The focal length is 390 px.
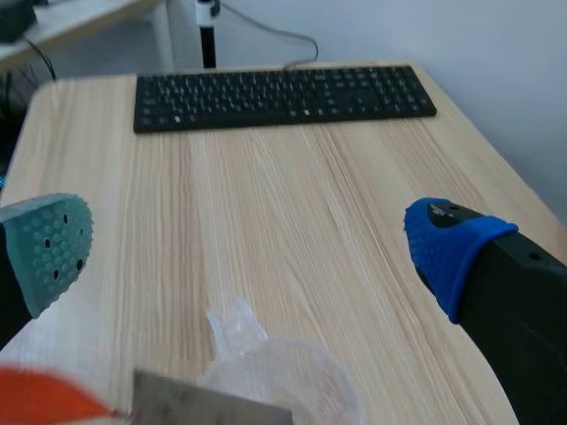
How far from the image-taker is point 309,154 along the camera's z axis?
479 mm

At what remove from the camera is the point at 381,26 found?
0.642m

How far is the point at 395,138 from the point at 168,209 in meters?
0.304

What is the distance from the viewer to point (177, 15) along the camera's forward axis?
0.824 m

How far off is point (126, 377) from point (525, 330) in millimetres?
298

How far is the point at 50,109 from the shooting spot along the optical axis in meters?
0.507

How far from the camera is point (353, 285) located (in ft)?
1.190

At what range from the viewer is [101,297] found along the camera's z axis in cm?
33.9

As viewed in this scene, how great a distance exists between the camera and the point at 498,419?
0.294m

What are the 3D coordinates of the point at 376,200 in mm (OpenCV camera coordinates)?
(105, -14, 436)

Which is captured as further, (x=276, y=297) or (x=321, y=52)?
(x=321, y=52)

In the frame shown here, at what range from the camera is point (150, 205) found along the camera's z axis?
41.1cm

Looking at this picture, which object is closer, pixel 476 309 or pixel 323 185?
pixel 476 309

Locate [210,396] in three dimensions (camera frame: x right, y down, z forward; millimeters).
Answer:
(-43, 109, 229)

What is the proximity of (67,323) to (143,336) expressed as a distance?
0.216 ft

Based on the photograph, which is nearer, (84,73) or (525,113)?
(525,113)

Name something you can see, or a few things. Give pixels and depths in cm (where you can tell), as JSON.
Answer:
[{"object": "strip", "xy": [210, 415]}, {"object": "black keyboard", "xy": [279, 95], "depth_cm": 53.4}, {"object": "orange scraper", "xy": [36, 400]}, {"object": "beaker", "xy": [288, 380]}]

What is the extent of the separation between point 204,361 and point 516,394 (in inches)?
10.59
